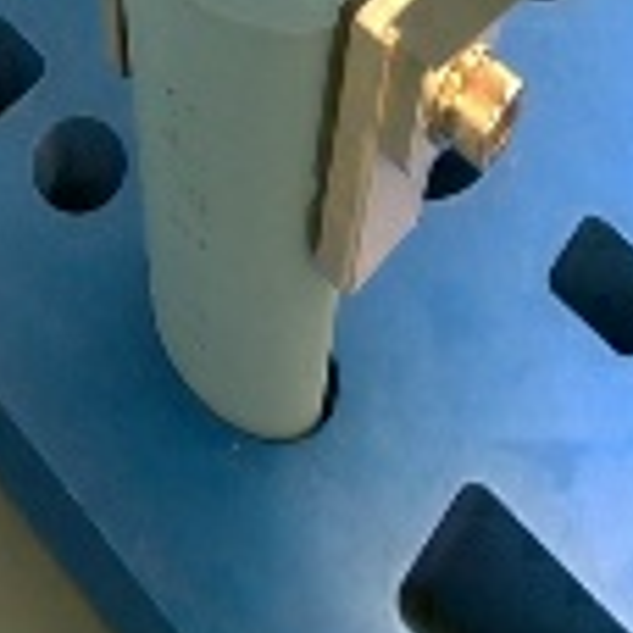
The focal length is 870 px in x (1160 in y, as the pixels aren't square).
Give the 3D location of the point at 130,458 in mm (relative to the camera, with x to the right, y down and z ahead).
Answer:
(-37, 21, 169)

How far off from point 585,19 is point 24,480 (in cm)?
17.0

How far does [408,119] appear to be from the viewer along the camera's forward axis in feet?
0.361

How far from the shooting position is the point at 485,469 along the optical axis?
180 millimetres

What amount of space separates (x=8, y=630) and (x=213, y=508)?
68 mm

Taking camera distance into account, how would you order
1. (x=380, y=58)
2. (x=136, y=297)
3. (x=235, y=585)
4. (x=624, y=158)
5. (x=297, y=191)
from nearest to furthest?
(x=380, y=58) < (x=297, y=191) < (x=235, y=585) < (x=136, y=297) < (x=624, y=158)

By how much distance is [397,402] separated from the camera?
182mm

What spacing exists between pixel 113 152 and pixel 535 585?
4.70 inches

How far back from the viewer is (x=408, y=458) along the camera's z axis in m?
0.178

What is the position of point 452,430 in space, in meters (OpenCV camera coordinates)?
(0.027, 0.017, 0.182)

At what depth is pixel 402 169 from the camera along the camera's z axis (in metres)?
0.120

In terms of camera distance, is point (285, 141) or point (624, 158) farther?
point (624, 158)

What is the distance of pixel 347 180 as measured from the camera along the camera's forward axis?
122 millimetres

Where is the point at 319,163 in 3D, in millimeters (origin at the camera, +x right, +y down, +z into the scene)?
(0, -17, 126)

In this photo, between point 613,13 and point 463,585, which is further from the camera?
point 613,13

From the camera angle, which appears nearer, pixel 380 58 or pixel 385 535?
pixel 380 58

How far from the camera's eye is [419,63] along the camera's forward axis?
10.4 cm

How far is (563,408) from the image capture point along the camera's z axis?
0.622ft

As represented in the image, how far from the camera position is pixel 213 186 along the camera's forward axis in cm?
12.8

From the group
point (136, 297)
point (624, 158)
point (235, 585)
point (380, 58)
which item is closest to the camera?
point (380, 58)

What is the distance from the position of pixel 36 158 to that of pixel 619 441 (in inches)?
5.35

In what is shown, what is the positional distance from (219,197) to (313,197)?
1.4 cm

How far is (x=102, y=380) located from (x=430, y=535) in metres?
0.069
